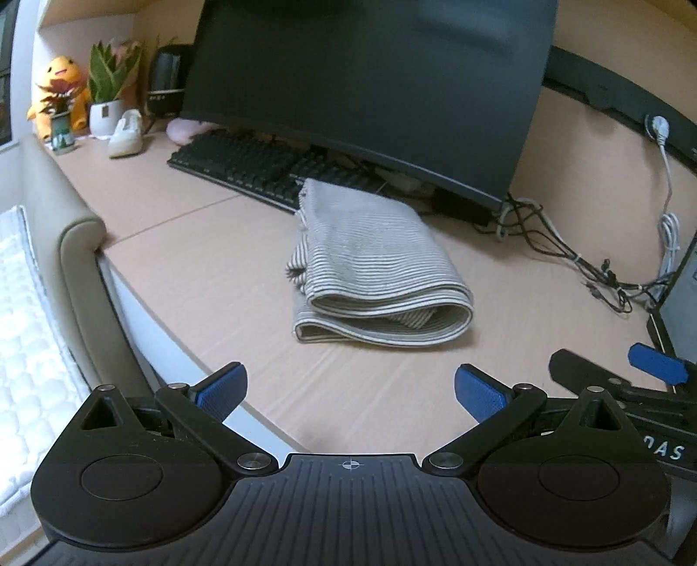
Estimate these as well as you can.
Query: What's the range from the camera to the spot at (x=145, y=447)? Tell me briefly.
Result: Close to 2.2 inches.
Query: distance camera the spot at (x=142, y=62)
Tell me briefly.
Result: Looks like 33.2 inches.
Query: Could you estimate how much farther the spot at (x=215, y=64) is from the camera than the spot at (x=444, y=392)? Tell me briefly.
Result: About 9.7 inches further away.
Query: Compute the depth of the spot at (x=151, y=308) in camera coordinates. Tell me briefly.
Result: It's 10.5 inches away.
